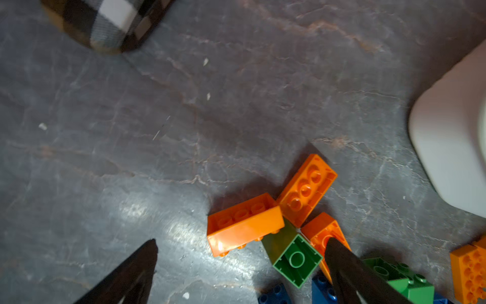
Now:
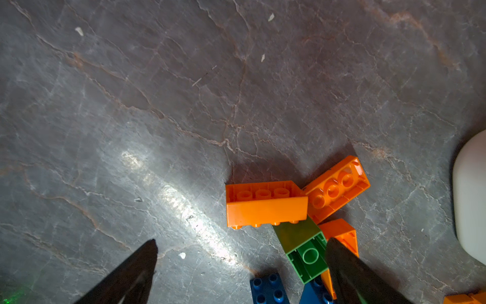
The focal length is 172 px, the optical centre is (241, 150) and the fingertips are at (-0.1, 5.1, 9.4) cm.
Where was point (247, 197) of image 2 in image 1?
[227, 223]
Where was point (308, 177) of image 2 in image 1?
[282, 184]
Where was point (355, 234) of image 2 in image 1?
[336, 223]
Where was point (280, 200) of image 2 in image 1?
[256, 216]
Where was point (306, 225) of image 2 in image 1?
[287, 231]
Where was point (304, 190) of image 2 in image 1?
[279, 198]
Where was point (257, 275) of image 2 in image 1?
[263, 291]
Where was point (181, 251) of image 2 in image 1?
[184, 292]
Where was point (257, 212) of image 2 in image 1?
[239, 234]
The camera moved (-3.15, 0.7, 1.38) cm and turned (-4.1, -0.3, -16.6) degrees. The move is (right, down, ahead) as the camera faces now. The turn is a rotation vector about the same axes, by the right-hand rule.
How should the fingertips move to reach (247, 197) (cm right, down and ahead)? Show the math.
In image 1: (227, 223)
Lens distortion: small
With the camera's turn undone = (227, 223) rotated by (4.1, 0.3, 16.6) degrees = (210, 202)
Disparity in x = 210 - 247 = -37 px
Pixels from centre = 210 - 241 = -31 px
Depth = (focal length * move right - pixels from centre * move ahead) / disparity = (172 * (-3.15) - (-31) * 1.38) / (-37) = (-541.8 - (-42.78)) / (-37) = -499.02 / (-37) = 13.5 cm
Right of the camera ~ 0.5 cm
Down from the camera ~ 3.5 cm
Offset = (right, down, depth) - fingertips = (0.5, 3.5, 13.5) - (-0.1, 5.1, 9.4) = (0.6, -1.6, 4.1) cm
Between the fingers? no
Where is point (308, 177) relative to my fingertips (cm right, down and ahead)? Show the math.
In image 1: (282, 184)
Lens distortion: small
With the camera's turn undone = (282, 184) rotated by (4.1, 0.3, 16.6) degrees = (273, 182)
Disparity in x = 273 - 308 = -35 px
Pixels from centre = 273 - 241 = 32 px
Depth = (focal length * move right - pixels from centre * move ahead) / disparity = (172 * (-3.15) - 32 * 1.38) / (-35) = (-541.8 - 44.16) / (-35) = -585.96 / (-35) = 16.7 cm
Right of the camera ~ 6.6 cm
Down from the camera ~ 2.5 cm
Offset = (right, down, depth) - fingertips = (6.6, 2.5, 16.7) - (-0.1, 5.1, 9.4) = (6.7, -2.6, 7.3) cm
Between the fingers? no
